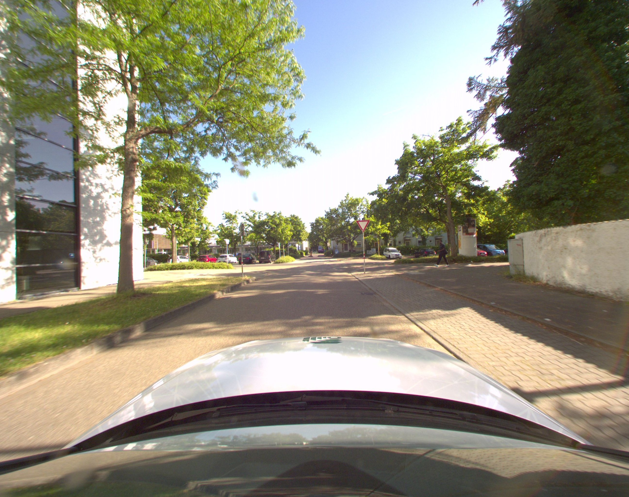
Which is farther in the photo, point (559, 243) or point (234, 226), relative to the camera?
point (234, 226)

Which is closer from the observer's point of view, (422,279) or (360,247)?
(422,279)

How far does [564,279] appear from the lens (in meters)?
6.46

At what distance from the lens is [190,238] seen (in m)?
33.4

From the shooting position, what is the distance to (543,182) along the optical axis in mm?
8199

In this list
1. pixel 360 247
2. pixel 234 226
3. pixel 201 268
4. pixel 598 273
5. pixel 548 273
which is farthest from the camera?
pixel 360 247

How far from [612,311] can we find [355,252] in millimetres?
38488

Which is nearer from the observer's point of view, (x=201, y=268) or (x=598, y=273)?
(x=598, y=273)

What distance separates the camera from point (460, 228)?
20.8m

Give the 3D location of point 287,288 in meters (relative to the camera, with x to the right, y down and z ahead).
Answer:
(-1.26, 1.65, 9.49)

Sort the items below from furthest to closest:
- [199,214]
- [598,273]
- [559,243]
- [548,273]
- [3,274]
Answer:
[199,214]
[3,274]
[548,273]
[559,243]
[598,273]

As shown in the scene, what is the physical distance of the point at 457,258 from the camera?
16773mm

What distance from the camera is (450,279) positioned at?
9.22m

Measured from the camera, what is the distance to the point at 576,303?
199 inches

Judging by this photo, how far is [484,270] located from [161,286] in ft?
49.8

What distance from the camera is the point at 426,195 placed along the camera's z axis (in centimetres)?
1803

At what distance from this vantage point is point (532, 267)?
8059 millimetres

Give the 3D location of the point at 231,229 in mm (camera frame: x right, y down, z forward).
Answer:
(-15716, -3078, 42367)

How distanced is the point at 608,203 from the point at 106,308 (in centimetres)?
1494

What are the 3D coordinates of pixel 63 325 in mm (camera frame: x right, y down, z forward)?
(-5211, 1582, 4796)

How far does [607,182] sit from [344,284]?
365 inches

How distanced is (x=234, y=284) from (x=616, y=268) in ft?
38.1

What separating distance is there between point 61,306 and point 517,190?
15.8 m
